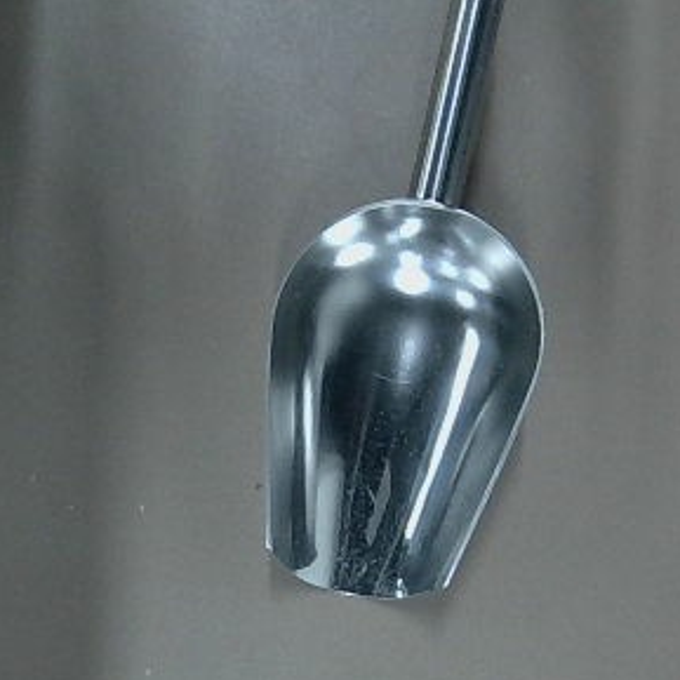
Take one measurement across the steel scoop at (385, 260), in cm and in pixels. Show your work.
Physical span ≈ 8.1 cm
Edge pixels: (300, 258), (525, 264)
Apparent span = √((525 − 300)² + (264 − 258)²) = 225 px
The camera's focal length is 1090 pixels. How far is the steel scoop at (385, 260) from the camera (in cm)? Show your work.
Depth = focal length × physical span ÷ apparent span = 1090 × 8.1 ÷ 225 = 39.2 cm
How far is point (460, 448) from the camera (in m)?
0.407
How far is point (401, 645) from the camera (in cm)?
42.8
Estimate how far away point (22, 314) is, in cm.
42.4
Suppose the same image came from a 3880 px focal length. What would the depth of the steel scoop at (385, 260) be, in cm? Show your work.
Depth = focal length × physical span ÷ apparent span = 3880 × 8.1 ÷ 225 = 139.7 cm
